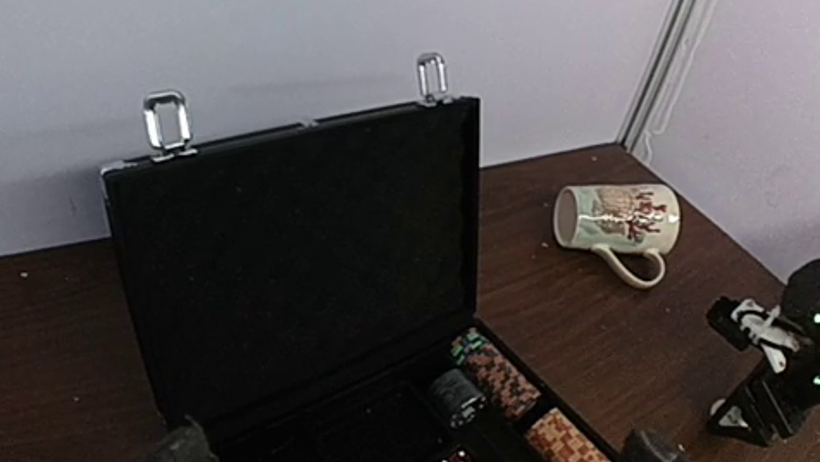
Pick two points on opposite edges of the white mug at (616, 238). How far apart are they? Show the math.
True size: about 10.6 cm
Edge pixels: (616, 185), (616, 273)
Apparent size = 273 - 185 = 88 px
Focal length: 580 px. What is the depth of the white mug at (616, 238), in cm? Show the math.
Depth = focal length * true size / apparent size = 580 * 10.6 / 88 = 69.9 cm
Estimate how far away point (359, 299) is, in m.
0.45
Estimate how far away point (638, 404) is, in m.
0.51
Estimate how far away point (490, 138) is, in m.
0.81
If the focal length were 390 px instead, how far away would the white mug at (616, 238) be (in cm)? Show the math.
Depth = focal length * true size / apparent size = 390 * 10.6 / 88 = 47.0 cm
